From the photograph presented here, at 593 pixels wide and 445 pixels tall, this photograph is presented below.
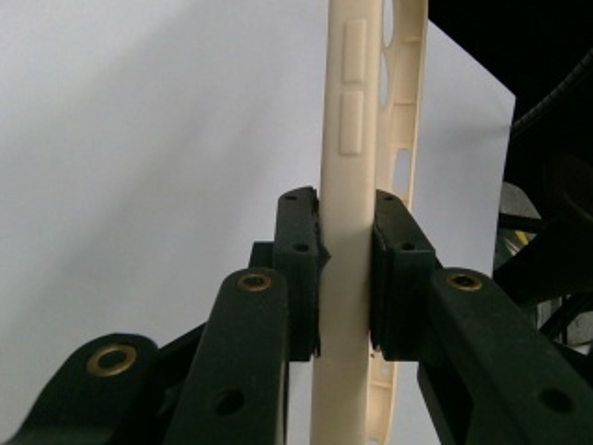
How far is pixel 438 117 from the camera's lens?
0.349 meters

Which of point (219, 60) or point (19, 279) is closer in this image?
point (19, 279)

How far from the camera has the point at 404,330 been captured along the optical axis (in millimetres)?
83

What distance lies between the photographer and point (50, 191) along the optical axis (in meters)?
0.177

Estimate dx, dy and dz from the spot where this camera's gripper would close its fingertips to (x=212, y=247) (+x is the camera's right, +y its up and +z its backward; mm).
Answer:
(-55, -10, -91)

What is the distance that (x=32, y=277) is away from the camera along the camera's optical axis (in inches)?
6.37

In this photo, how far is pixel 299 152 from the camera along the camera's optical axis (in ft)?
0.835

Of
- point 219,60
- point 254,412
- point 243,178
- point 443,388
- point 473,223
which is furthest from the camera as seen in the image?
point 473,223

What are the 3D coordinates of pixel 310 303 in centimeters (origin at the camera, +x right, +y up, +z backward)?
(0.3, -1.6, -8.2)

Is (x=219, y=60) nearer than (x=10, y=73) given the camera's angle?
No

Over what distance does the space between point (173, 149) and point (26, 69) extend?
0.243ft

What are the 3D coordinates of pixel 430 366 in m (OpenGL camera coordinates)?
(0.026, -0.028, -0.077)

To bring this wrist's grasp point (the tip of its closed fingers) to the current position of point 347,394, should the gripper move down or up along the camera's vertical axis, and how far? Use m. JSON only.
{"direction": "down", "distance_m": 0.037}

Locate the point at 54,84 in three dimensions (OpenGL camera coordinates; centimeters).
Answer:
(-11.6, 6.7, -19.6)

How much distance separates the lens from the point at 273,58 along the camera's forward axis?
0.906 feet

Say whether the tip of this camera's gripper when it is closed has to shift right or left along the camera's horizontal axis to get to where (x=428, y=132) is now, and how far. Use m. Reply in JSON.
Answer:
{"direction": "right", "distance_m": 0.098}

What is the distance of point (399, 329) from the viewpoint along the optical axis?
0.083 meters

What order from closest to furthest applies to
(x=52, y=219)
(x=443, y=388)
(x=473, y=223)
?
(x=443, y=388) → (x=52, y=219) → (x=473, y=223)

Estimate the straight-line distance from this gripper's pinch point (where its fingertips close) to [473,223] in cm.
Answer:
24.0

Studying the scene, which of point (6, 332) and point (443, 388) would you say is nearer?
point (443, 388)

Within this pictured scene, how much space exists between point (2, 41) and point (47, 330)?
0.452ft

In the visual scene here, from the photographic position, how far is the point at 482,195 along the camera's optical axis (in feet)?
1.106

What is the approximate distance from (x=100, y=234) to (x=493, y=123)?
37.2cm

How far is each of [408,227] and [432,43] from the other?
374mm

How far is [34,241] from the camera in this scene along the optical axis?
0.167 m

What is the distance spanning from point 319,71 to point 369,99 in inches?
8.68
